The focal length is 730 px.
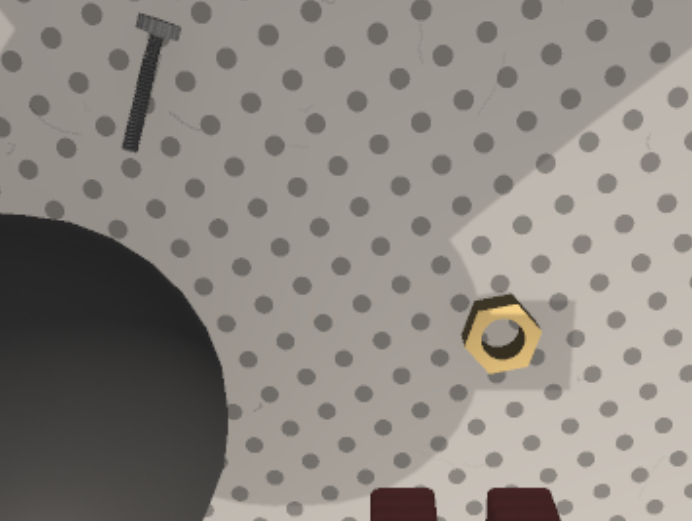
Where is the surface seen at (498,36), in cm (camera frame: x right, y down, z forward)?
(2.7, -3.9, 12.8)

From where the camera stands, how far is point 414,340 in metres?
0.144

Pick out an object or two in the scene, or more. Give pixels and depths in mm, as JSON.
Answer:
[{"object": "nut", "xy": [507, 352], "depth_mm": 139}, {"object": "bolt", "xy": [147, 75], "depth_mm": 130}]

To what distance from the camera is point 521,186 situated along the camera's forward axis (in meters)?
0.135

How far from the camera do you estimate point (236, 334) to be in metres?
0.146

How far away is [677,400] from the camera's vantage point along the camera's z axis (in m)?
0.144

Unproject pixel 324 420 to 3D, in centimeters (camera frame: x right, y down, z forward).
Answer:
(-0.4, 3.3, 14.9)

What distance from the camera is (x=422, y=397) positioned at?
14.7cm

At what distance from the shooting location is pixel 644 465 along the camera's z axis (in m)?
0.148

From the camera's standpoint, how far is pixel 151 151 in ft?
0.451

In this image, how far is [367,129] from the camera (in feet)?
0.439
